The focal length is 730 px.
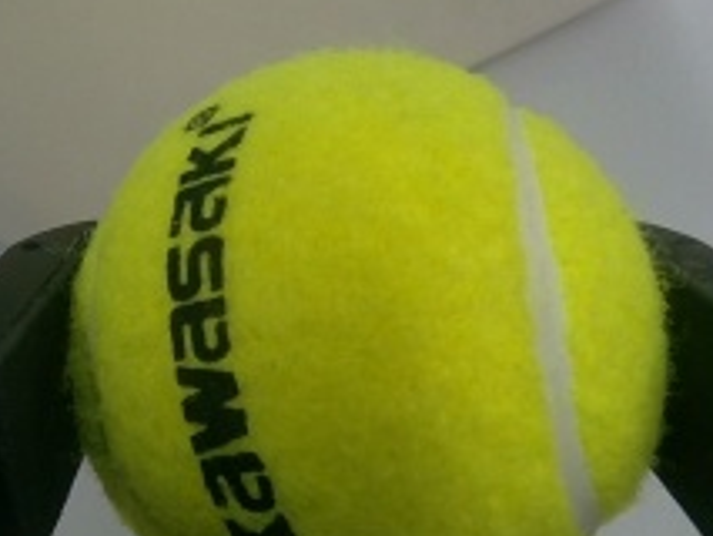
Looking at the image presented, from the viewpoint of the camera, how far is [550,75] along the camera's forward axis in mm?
243

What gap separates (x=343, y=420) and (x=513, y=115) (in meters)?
0.04

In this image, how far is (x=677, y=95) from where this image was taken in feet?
0.79

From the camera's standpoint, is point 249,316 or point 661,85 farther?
point 661,85

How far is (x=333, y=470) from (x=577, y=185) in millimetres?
37

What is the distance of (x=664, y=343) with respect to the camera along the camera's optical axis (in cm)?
8.2

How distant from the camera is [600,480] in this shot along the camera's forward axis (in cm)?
7.1

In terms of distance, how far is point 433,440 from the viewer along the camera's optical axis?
6.3cm

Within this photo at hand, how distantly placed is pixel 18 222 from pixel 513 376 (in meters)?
0.17

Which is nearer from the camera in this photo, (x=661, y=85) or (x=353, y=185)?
(x=353, y=185)

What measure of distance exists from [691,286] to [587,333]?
0.084 feet

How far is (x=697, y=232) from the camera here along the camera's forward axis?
0.22 metres

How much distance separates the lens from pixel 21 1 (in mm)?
119

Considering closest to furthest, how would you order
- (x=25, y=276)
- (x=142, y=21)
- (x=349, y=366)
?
1. (x=349, y=366)
2. (x=25, y=276)
3. (x=142, y=21)

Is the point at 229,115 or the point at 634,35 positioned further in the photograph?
the point at 634,35

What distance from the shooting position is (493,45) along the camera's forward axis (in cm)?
23.0

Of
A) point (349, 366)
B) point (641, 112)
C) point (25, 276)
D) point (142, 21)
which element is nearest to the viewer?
point (349, 366)

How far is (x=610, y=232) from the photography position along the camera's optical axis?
0.248ft

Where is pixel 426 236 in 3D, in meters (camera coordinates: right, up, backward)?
(0.006, 0.003, -0.065)

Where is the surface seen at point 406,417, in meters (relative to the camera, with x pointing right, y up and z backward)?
(0.004, -0.013, -0.063)

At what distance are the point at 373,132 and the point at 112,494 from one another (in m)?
0.05

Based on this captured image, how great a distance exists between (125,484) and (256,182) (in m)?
0.03

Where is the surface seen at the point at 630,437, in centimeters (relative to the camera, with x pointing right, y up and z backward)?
(2.7, -1.7, -7.4)
